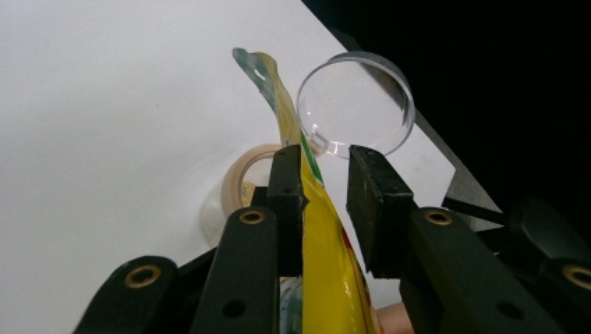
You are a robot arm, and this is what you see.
1. Distance of the spot at [364, 167] from camera < 7 inches?
Yes.
2. How far from the camera would you say the spot at [53, 149] is? Reply in plain English.
Depth: 9.5 inches.
3. Please report the distance between the lens and the spot at [140, 114]. Reply in plain English.
11.1 inches, roughly.
4. Let me check the distance from the spot at [364, 167] to the spot at [548, 284]. Reply in plain English.
2.0 inches or so.
5. Which is the more distant of the spot at [17, 195] and the spot at [32, 66]? Reply in plain English.
That's the spot at [32, 66].
6. nearer the camera? the spot at [548, 284] or the spot at [160, 241]
Reply in plain English.
It's the spot at [548, 284].
